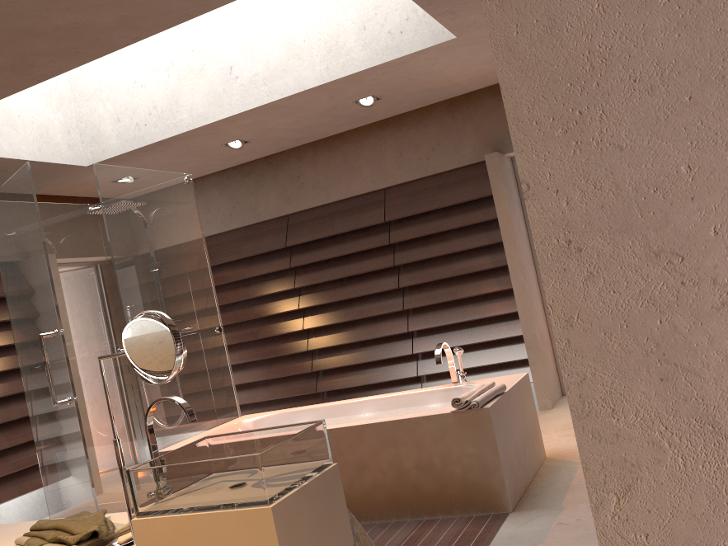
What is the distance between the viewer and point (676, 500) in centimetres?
94

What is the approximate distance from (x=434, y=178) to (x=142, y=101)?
7.76ft

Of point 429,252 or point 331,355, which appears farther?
point 331,355

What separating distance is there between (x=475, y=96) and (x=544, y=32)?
5037 mm

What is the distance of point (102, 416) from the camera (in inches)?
201

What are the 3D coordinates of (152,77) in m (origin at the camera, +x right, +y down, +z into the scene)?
(-1.48, -1.37, 5.20)

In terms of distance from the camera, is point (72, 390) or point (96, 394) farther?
point (96, 394)

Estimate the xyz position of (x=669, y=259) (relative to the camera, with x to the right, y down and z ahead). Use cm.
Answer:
(39, -2, 93)

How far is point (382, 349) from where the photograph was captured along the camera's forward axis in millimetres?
6265

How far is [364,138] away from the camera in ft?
20.6

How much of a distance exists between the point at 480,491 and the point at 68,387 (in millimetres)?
2245

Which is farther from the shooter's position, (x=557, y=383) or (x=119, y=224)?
(x=557, y=383)

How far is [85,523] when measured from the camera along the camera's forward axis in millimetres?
2119

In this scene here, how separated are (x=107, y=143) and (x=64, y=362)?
6.71 feet

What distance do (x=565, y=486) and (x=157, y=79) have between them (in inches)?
149

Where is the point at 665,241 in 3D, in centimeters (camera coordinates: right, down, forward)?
(39, -4, 93)

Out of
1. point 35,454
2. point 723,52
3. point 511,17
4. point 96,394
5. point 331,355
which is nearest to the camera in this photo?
point 723,52

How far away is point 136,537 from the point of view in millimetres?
1874

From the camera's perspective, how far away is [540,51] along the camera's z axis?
38.6 inches

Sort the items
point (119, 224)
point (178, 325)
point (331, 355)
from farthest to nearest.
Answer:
1. point (331, 355)
2. point (178, 325)
3. point (119, 224)

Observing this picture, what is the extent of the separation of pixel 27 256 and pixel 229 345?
2.97 meters

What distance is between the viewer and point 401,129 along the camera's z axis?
6126 millimetres

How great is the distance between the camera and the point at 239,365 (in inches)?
273
